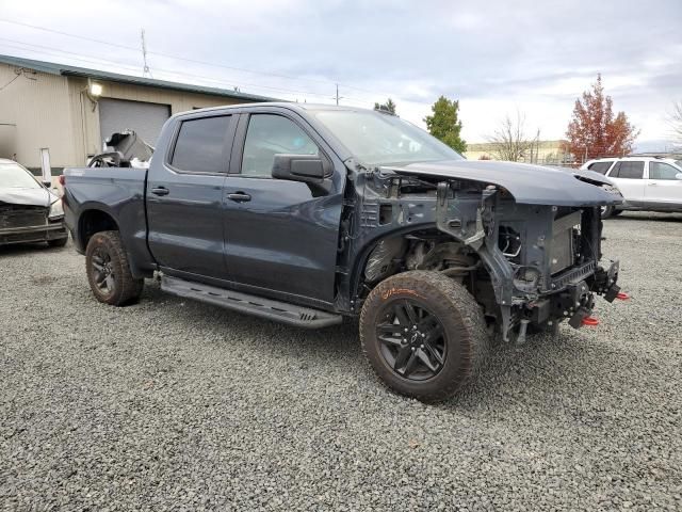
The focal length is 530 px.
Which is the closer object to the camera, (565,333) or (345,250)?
(345,250)

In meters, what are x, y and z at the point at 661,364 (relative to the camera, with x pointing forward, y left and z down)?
(3.81, -2.31, 0.78)

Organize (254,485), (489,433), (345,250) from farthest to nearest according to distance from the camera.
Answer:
1. (345,250)
2. (489,433)
3. (254,485)

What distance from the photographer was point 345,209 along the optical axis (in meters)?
3.43

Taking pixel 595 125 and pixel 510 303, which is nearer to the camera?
pixel 510 303

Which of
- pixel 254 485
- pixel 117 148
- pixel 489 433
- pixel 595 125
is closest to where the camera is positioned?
pixel 254 485

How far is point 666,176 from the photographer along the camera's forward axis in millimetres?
13031

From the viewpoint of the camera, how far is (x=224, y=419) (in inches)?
120

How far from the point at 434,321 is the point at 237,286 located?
1.81m

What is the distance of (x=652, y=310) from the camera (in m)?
5.11

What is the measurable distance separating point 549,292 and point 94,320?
13.1 ft

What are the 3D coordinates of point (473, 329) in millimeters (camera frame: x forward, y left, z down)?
(2957, -744, 409)

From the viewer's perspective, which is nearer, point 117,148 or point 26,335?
point 26,335

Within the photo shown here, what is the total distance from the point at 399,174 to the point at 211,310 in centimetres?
277

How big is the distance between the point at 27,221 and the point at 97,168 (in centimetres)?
414

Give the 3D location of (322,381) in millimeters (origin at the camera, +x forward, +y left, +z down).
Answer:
(3559, 126, 845)

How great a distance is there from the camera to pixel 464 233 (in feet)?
9.86

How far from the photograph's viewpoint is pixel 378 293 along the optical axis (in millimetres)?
3289

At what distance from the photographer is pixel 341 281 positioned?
11.7 feet

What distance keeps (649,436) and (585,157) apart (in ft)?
79.9

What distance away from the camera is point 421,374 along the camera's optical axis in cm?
321

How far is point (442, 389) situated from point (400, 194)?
1.20m

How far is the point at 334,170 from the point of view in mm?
3441
